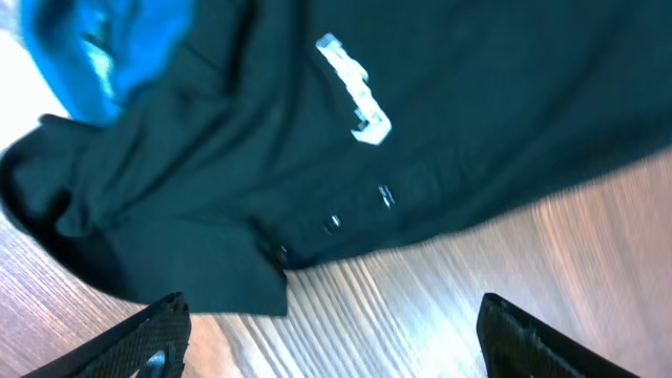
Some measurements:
Q: How far are the tips of the gripper jaws from the black garment located at column 229, row 189? In m, please.
A: 0.112 metres.
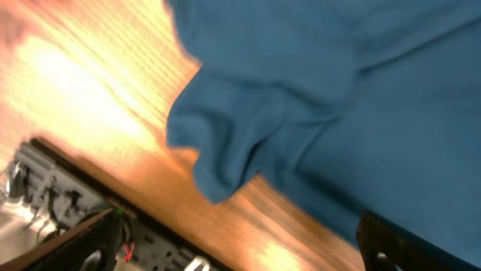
Q: How far are the tips of the gripper jaws from the dark garment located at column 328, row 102? In m, please.
A: 0.233 metres.
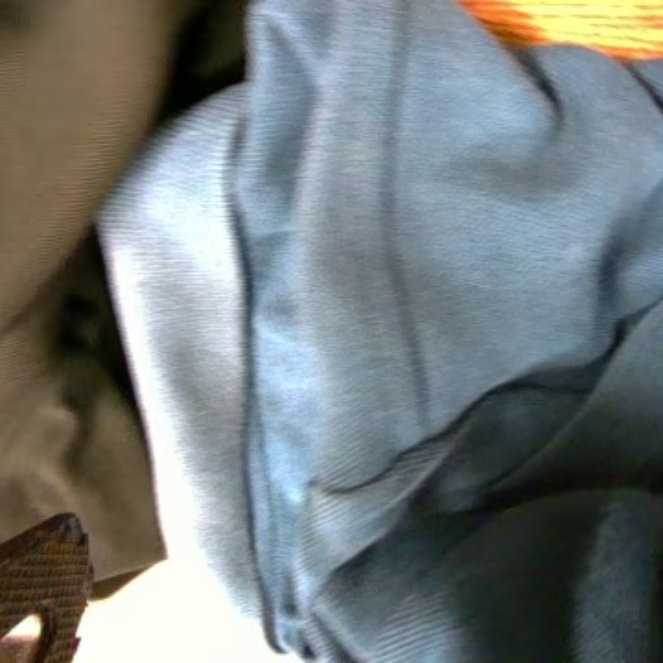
Q: How far are the tips of the gripper jaws from the fabric located at column 544, row 288? In m, please.
A: 0.066 metres.
